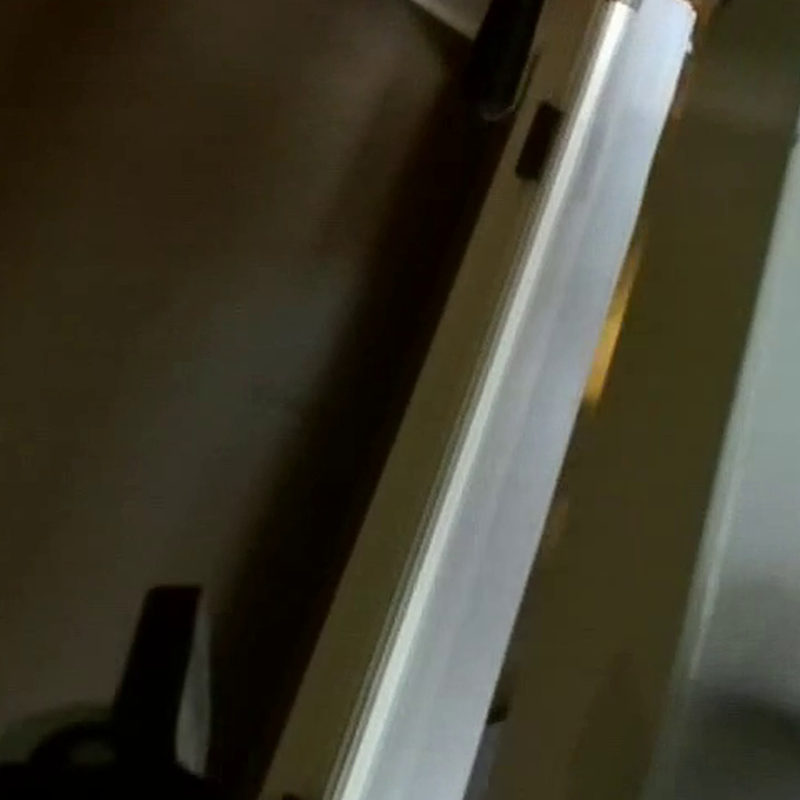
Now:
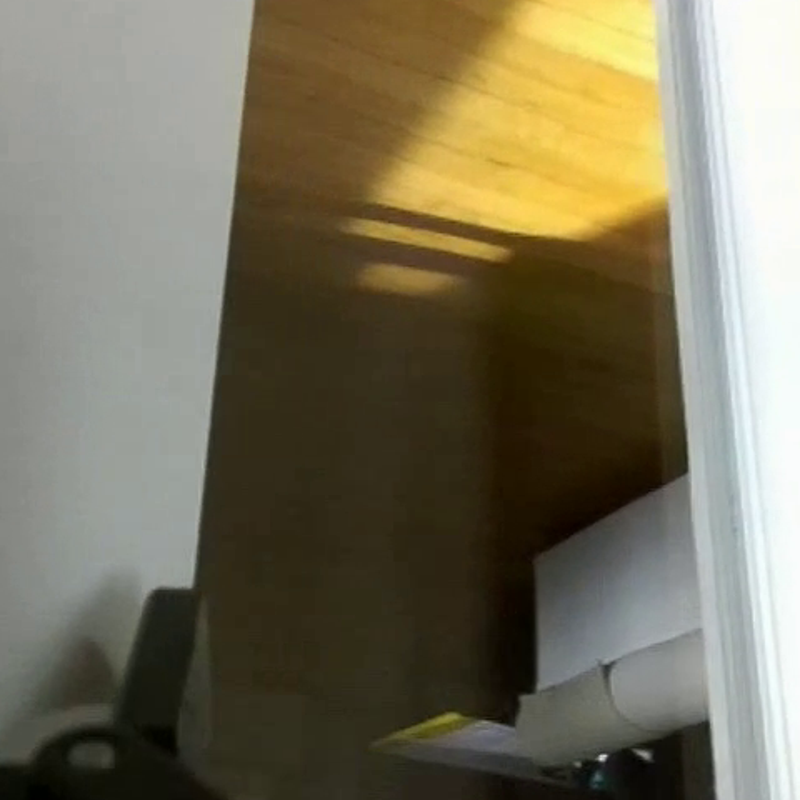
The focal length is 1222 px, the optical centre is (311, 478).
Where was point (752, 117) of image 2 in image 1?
[514, 401]
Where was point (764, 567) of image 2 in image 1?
[344, 797]
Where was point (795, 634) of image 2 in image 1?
out of view
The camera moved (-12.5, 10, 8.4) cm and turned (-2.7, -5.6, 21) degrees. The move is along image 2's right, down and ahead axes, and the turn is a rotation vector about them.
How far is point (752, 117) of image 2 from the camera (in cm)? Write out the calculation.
Match in image 1: (514, 401)
Lens distortion: small
With the camera's turn undone = (514, 401) rotated by (2.7, 5.6, -21) degrees = (585, 251)
Disparity in x = 585 - 752 = -167 px
Pixels from centre = 585 - 311 = 274 px
Depth = (focal length × move right - pixels from centre × move ahead) / disparity = (1222 × (-12.5) - 274 × 8.4) / (-167) = (-15275 - 2301.6) / (-167) = -17576.6 / (-167) = 105.2 cm
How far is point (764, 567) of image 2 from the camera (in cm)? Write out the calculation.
Match in image 1: (344, 797)
Lens distortion: small
With the camera's turn undone = (344, 797) rotated by (2.7, 5.6, -21) degrees = (563, 686)
Disparity in x = 563 - 764 = -201 px
Pixels from centre = 563 - 311 = 252 px
Depth = (focal length × move right - pixels from centre × move ahead) / disparity = (1222 × (-12.5) - 252 × 8.4) / (-201) = (-15275 - 2116.8) / (-201) = -17391.8 / (-201) = 86.5 cm
